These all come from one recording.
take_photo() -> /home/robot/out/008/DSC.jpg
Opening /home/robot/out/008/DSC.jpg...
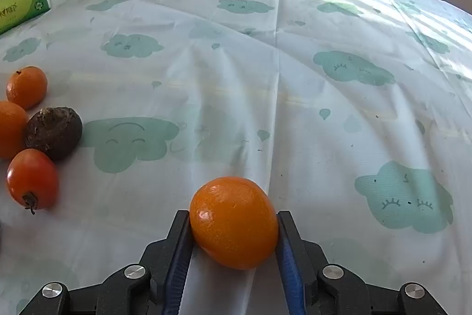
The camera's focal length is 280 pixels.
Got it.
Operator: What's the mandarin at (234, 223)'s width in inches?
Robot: 1.3
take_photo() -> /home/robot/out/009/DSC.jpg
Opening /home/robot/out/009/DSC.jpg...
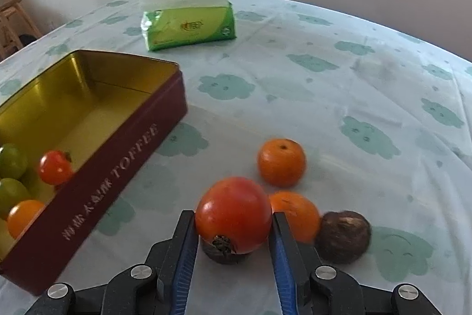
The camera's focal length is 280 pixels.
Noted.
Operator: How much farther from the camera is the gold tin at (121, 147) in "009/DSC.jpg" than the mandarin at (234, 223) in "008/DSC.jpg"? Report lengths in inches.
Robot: 3.9
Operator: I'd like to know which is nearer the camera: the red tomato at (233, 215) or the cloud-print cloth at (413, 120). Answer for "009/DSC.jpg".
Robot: red tomato
